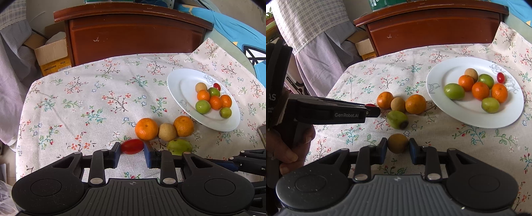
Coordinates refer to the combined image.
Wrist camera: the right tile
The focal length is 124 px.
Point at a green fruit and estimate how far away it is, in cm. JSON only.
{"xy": [397, 119], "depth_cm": 18.0}
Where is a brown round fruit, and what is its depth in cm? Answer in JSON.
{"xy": [397, 143], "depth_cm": 13.4}
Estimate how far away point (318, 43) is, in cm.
43.0
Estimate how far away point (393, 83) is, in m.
0.278
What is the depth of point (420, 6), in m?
0.241
